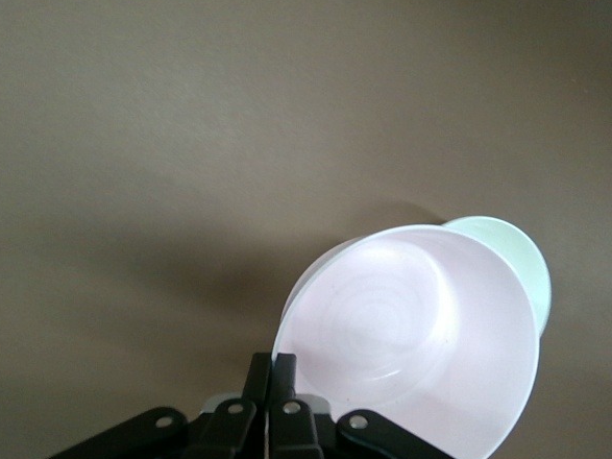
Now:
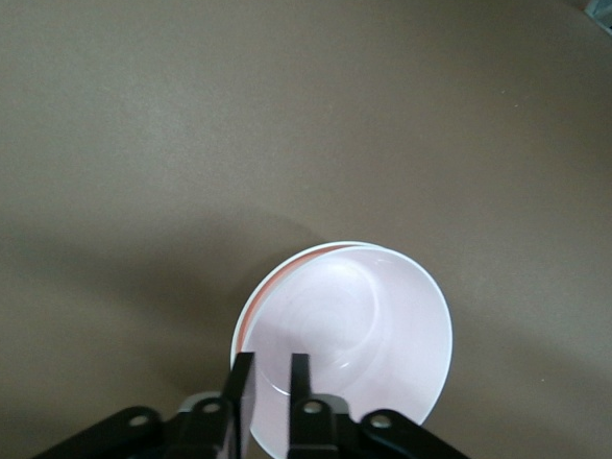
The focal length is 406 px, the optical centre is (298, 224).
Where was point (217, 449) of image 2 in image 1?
on the gripper
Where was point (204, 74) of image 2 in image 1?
[341, 95]
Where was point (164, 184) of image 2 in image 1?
[317, 184]
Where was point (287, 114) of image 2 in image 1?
[405, 119]
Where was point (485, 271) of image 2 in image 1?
[571, 232]
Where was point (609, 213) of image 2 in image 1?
out of view
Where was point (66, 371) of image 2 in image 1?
[256, 335]
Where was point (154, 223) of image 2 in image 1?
[312, 216]
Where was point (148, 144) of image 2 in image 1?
[304, 155]
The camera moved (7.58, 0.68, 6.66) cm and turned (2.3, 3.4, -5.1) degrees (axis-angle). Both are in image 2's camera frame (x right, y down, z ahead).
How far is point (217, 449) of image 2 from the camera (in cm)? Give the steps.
In image 1: it moves with the camera, so can't triangulate
Estimated depth ≈ 9.5 cm
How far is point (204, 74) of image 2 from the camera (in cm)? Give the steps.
In image 1: (341, 95)
Lens distortion: small
Corrected for the turn = (341, 95) rotated by (-2.3, -3.4, 5.1) degrees = (327, 117)
Parallax in x = 327 - 204 = 123 px
Pixels from centre = 327 - 298 = 29 px
Depth = (focal length · move right - pixels from centre · move ahead) / parallax = (406 · 7.58 - 29 · 6.66) / 123 = (3077.48 - 193.14) / 123 = 2884.34 / 123 = 23.4 cm
